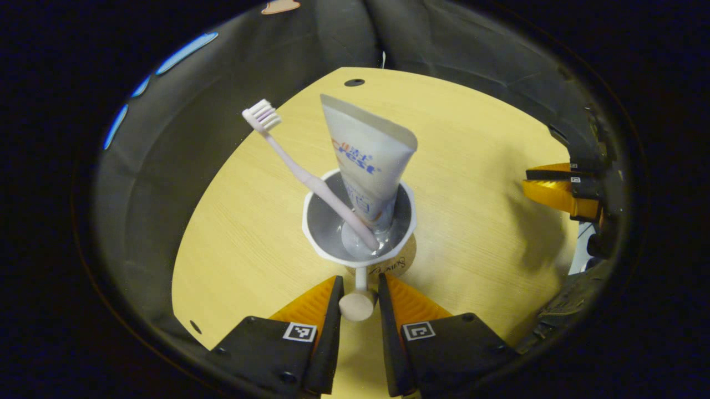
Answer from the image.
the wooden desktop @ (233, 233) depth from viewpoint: 9.1 in.
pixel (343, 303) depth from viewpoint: 3.5 in.
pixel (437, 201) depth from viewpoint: 8.3 in.
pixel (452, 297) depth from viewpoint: 6.4 in.
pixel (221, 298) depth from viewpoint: 7.6 in.
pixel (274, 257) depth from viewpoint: 8.2 in.
